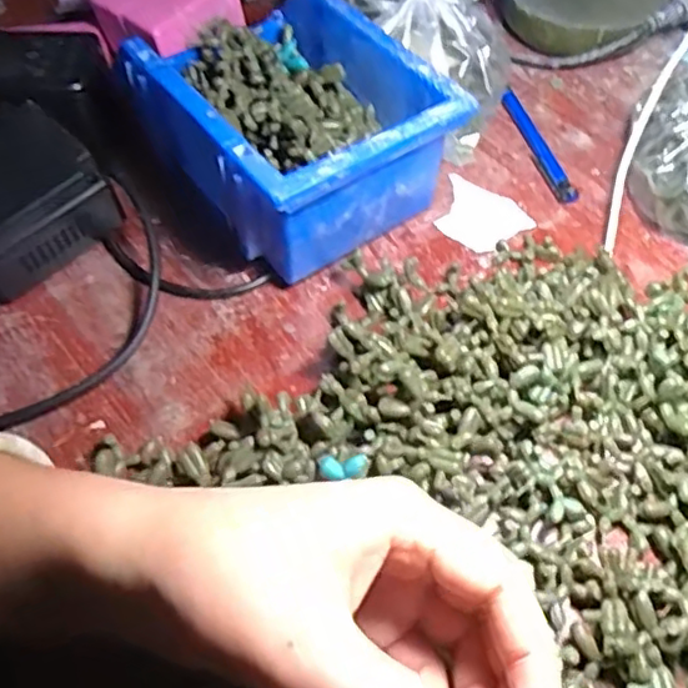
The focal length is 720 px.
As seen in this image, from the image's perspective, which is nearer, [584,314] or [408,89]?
[584,314]

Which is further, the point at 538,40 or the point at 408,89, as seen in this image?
the point at 538,40

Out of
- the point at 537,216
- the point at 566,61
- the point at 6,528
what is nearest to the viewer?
the point at 6,528

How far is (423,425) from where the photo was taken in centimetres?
31.3

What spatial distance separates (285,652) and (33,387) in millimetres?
215

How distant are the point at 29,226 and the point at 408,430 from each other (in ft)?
0.680

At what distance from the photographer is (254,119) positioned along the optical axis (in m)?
0.373

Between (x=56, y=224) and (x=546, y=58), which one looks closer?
(x=56, y=224)

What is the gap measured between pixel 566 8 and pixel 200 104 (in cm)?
27.5

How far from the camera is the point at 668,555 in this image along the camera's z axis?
0.971ft

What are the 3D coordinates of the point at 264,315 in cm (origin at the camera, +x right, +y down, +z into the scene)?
(-4.0, -1.6, 37.3)

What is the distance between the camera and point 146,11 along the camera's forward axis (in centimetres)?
42.5

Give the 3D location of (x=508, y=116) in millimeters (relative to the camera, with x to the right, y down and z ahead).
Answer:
(108, -148, 449)

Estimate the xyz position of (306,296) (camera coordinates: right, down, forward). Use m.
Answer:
(-0.019, -0.026, 0.379)

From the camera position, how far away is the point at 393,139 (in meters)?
0.326

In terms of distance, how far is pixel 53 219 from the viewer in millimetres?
361

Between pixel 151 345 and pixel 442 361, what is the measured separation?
14.6 centimetres

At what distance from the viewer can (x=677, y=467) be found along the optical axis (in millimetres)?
303

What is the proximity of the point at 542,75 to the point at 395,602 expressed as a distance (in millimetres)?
369

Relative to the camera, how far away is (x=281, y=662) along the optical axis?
0.643ft

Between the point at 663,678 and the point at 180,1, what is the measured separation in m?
0.424

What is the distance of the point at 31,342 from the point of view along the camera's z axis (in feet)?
1.208

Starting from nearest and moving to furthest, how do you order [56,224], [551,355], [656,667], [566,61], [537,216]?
[656,667] → [551,355] → [56,224] → [537,216] → [566,61]
